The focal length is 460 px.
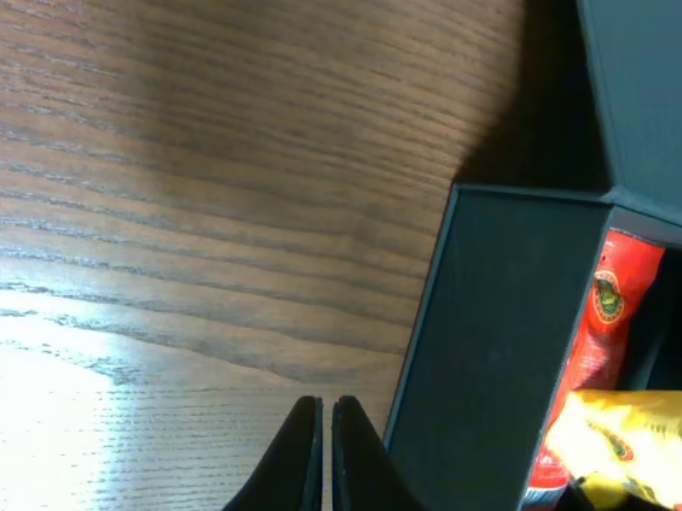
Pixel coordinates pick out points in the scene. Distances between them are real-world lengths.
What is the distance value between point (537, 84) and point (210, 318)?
0.630 feet

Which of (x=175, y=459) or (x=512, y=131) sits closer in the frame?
(x=175, y=459)

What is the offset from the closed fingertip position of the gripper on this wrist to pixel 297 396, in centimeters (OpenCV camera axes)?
(-1.6, 3.1, 11.7)

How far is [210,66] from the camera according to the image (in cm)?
16.8

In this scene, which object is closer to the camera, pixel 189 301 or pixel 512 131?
pixel 189 301

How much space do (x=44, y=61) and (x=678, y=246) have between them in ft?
0.959

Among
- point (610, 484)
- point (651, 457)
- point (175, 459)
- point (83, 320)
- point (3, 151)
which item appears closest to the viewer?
point (3, 151)

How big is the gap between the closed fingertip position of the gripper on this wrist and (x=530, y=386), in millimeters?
105

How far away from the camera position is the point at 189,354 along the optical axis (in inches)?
7.38

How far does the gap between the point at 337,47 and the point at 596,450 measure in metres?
0.229

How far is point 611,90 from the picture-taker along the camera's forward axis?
0.536 ft

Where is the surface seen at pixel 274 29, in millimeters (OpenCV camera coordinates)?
(-25, -87, 175)

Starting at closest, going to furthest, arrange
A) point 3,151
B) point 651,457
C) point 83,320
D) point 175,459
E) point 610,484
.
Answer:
point 3,151, point 83,320, point 175,459, point 651,457, point 610,484

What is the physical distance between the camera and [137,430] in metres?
0.185

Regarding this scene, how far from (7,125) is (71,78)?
0.026 meters

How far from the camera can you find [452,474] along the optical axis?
0.194 meters

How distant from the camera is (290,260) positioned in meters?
0.197

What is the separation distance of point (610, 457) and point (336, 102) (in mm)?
219

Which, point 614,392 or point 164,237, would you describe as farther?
point 614,392

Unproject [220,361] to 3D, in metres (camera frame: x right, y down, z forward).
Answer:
(-0.051, 0.045, 0.194)

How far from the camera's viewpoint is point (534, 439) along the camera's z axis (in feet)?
0.538

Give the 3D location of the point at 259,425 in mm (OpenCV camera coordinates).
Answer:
(-37, 77, 207)

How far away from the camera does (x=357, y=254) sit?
209mm

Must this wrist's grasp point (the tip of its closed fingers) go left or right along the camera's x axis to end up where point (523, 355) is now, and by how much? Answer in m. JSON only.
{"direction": "right", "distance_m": 0.072}

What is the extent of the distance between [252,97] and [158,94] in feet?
0.113

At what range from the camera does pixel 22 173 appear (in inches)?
5.95

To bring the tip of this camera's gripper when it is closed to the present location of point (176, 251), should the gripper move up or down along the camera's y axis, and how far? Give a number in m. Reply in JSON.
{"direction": "up", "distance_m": 0.035}
